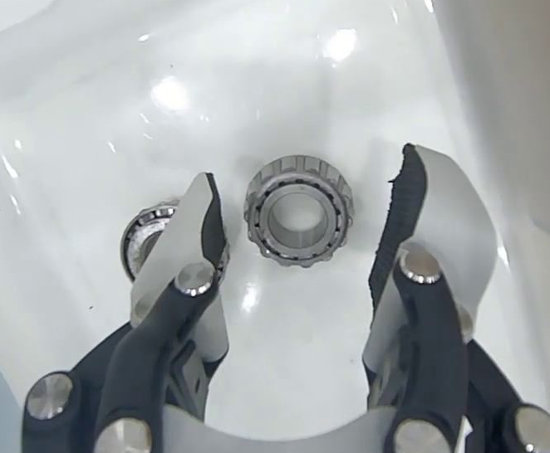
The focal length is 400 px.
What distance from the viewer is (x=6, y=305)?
17.3 centimetres

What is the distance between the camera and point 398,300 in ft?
0.267

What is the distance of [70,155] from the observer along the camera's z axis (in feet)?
0.484

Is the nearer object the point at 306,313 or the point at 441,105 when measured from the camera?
the point at 441,105

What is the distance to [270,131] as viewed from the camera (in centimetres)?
13.7

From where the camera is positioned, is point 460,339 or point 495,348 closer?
point 460,339

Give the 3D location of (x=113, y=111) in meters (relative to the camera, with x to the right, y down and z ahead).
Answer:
(-0.058, -0.041, 0.140)

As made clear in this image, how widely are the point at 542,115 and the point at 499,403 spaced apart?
7.0cm

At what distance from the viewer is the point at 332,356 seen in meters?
0.168

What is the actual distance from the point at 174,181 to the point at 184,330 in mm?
78

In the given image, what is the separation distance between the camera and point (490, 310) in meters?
0.152

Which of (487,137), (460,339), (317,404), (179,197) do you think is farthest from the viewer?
(317,404)

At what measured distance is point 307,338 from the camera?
166mm

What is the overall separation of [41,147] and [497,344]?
7.52 inches

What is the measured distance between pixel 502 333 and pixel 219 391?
0.388 ft

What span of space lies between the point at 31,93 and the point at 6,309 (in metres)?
0.093

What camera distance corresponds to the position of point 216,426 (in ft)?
0.613

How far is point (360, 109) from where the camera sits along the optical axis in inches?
5.14

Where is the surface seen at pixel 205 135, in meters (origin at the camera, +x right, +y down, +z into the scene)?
(-0.025, -0.033, 0.140)

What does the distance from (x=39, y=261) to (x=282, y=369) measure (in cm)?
10.8

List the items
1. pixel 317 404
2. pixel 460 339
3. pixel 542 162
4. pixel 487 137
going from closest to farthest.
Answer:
pixel 460 339
pixel 542 162
pixel 487 137
pixel 317 404

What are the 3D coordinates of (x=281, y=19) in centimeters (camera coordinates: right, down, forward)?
(0.1, -6.8, 12.3)

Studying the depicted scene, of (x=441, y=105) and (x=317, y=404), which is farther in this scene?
(x=317, y=404)
